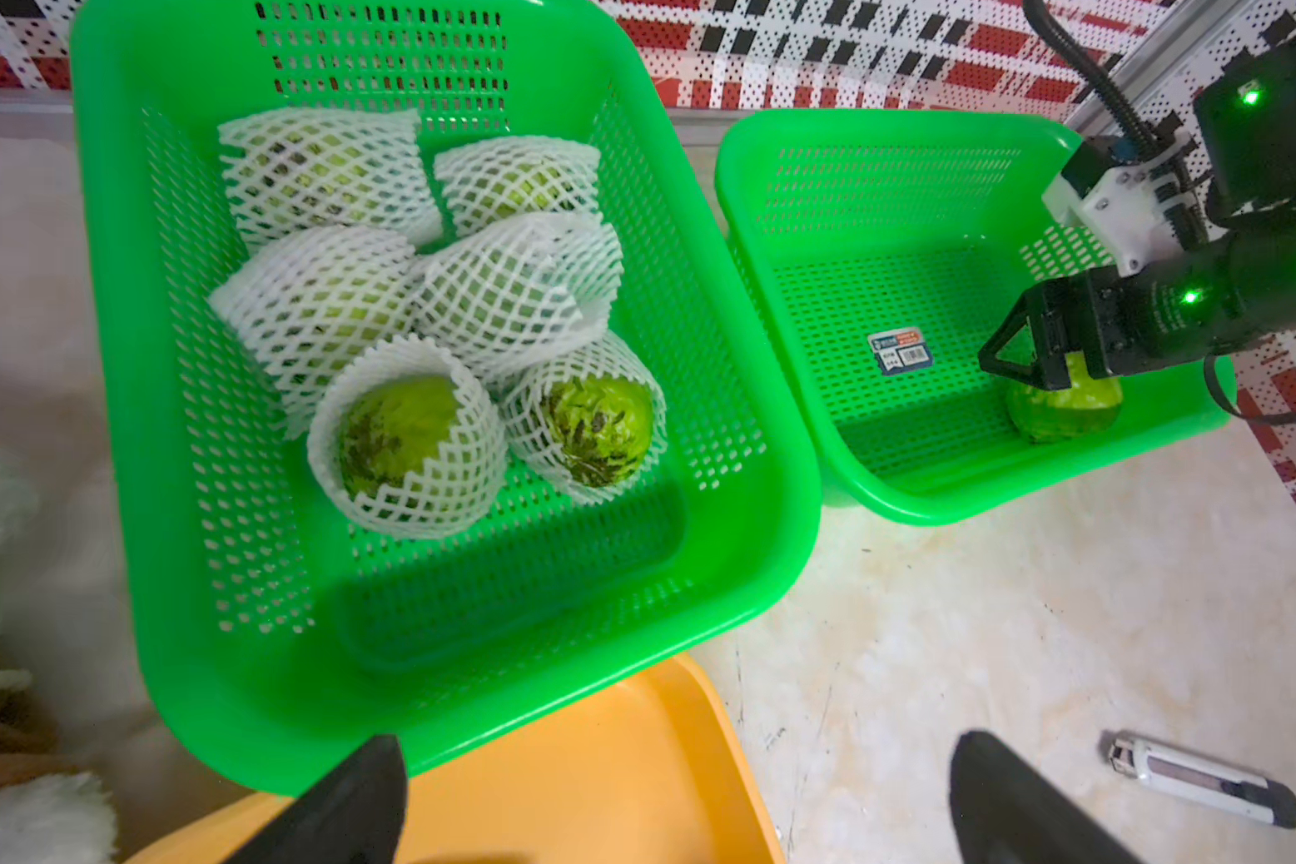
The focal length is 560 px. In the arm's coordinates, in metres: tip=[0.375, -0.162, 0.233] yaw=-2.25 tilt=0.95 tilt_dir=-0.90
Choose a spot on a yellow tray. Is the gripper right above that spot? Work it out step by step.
Yellow tray: pixel (615, 801)
Where the gripper would land: (553, 747)
Gap right in the picture ≈ 0.033 m
Gap up in the picture ≈ -0.023 m
Picture right, in the arm's axes = (cos(yaw), sin(yaw)) = (cos(-2.25), sin(-2.25)) = (-0.628, -0.778)
Picture up, in the arm's axes = (-sin(yaw), cos(yaw)) = (0.778, -0.628)
Move = gap right * picture right + gap up * picture up = 0.033 * (-0.628, -0.778) + (-0.023) * (0.778, -0.628) = (-0.039, -0.011) m
New position = tip + move = (0.375, -0.162) + (-0.039, -0.011) = (0.336, -0.173) m
Length of the move = sqrt((-0.039)^2 + (-0.011)^2) = 0.041 m
Lined up (within 0.02 m)? 0.041 >= 0.02, so no
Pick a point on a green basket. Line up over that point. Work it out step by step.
Green basket: pixel (432, 643)
Where the gripper would land: (553, 747)
Gap right in the picture ≈ -0.065 m
Gap up in the picture ≈ 0.044 m
Picture right, in the arm's axes = (cos(yaw), sin(yaw)) = (cos(-2.25), sin(-2.25)) = (-0.628, -0.778)
Picture up, in the arm's axes = (-sin(yaw), cos(yaw)) = (0.778, -0.628)
Move = gap right * picture right + gap up * picture up = -0.065 * (-0.628, -0.778) + 0.044 * (0.778, -0.628) = (0.075, 0.023) m
New position = tip + move = (0.375, -0.162) + (0.075, 0.023) = (0.450, -0.139) m
Length of the move = sqrt(0.075^2 + 0.023^2) = 0.078 m
Already lined up (within 0.02 m)? 0.078 >= 0.02, so no
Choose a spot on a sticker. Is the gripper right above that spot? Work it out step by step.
Sticker: pixel (898, 347)
Where the gripper would land: (553, 747)
Gap right in the picture ≈ 0.246 m
Gap up in the picture ≈ 0.265 m
Picture right, in the arm's axes = (cos(yaw), sin(yaw)) = (cos(-2.25), sin(-2.25)) = (-0.628, -0.778)
Picture up, in the arm's axes = (-sin(yaw), cos(yaw)) = (0.778, -0.628)
Move = gap right * picture right + gap up * picture up = 0.246 * (-0.628, -0.778) + 0.265 * (0.778, -0.628) = (0.052, -0.358) m
New position = tip + move = (0.375, -0.162) + (0.052, -0.358) = (0.427, -0.520) m
Length of the move = sqrt(0.052^2 + (-0.358)^2) = 0.362 m
Lined up (within 0.02 m)? 0.362 >= 0.02, so no
